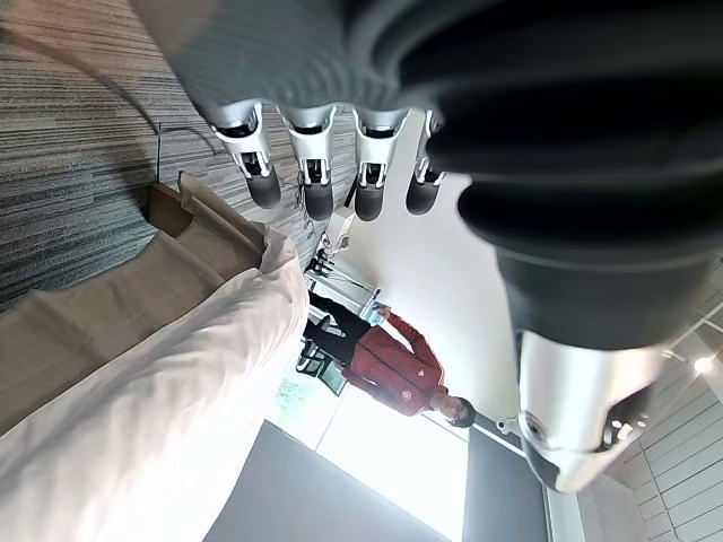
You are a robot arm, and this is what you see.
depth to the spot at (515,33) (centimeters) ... 5
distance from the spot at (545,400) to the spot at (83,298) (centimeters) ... 72
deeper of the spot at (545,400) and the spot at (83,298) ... spot at (83,298)
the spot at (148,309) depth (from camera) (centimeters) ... 64
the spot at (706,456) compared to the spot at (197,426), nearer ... spot at (197,426)
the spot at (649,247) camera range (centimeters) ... 6
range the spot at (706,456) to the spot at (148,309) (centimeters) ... 276
